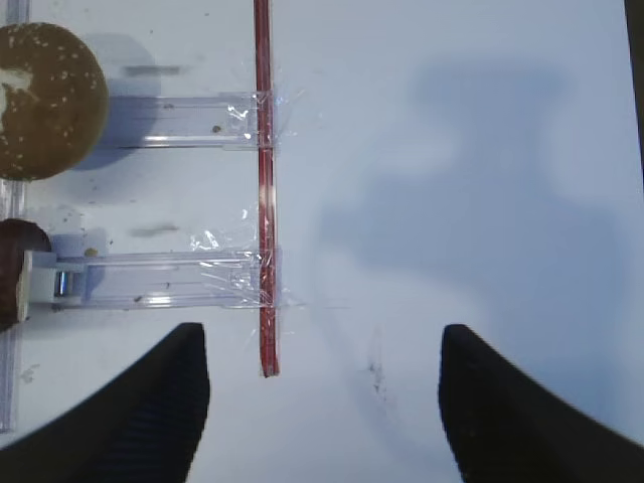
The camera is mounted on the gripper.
The estimated depth of point <583, 231> from the camera is 0.345 meters.
In this image, the depth of point <21, 27> is roughly 0.265 meters.
From where the picture was taken, point <342, 204> is about 0.337 meters away.
The camera's distance to point <578, 35> comes out to 0.357 meters.
In camera coordinates, point <295, 383> has a depth of 0.324 meters.
The range from the camera to point <606, 219> is 0.346 meters.
